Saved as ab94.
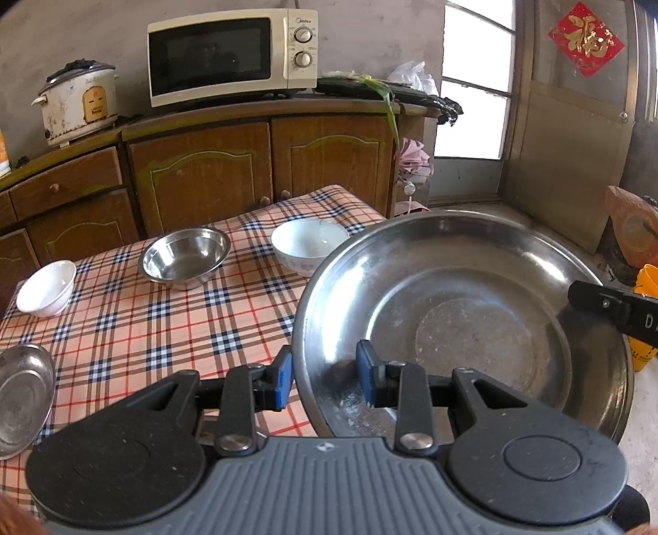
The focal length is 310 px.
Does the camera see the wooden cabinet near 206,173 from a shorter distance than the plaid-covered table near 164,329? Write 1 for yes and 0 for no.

0

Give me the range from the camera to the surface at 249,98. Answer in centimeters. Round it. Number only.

72

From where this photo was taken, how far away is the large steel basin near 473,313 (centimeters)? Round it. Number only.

18

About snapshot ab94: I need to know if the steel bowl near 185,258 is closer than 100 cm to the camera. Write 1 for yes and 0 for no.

1

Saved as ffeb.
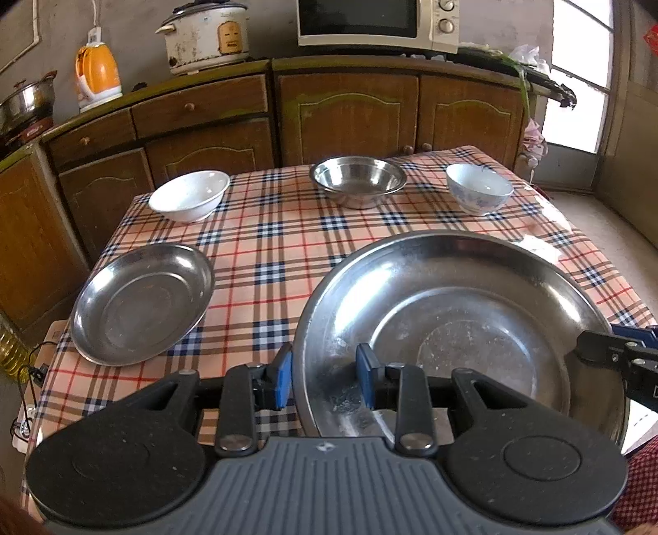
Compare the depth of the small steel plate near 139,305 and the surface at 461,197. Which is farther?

surface at 461,197

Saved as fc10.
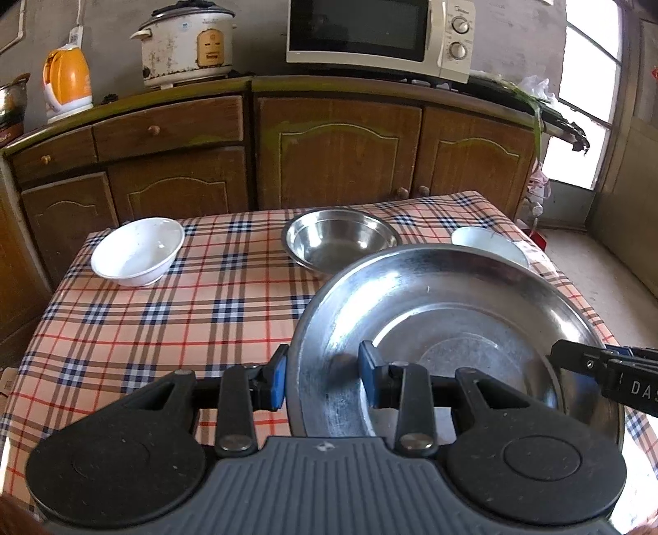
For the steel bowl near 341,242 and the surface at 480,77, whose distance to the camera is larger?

surface at 480,77

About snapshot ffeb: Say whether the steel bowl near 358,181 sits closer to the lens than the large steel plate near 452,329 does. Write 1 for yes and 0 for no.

0

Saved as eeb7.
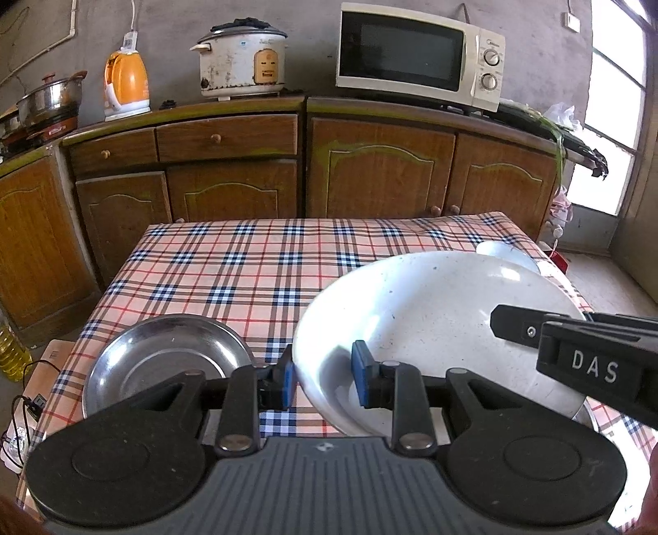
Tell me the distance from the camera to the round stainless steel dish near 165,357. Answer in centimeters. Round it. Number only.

34

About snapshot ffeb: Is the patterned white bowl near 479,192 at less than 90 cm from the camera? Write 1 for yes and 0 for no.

1

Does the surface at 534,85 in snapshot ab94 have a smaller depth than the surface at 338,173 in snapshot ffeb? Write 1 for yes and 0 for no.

0

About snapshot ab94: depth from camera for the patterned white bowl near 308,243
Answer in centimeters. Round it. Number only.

55

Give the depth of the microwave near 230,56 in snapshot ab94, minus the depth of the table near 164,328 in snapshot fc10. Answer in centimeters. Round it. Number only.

27

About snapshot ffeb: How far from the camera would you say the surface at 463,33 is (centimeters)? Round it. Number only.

89

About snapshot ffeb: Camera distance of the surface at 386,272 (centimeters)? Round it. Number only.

20

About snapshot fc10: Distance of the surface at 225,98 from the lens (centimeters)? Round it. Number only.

52

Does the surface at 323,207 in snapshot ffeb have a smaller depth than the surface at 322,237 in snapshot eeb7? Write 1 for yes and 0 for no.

1

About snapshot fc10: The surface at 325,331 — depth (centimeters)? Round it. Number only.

16

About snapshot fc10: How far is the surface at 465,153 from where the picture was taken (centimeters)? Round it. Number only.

67

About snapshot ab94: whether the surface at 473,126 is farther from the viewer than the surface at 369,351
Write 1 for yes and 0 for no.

1

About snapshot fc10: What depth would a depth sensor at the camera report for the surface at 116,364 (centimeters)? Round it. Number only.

29

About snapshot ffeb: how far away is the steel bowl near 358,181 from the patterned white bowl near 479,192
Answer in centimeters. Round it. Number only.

22

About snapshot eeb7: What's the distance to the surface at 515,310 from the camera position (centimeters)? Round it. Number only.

14

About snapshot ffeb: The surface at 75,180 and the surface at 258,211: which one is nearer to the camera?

surface at 258,211

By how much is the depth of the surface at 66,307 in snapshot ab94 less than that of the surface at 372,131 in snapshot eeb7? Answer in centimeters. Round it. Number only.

25

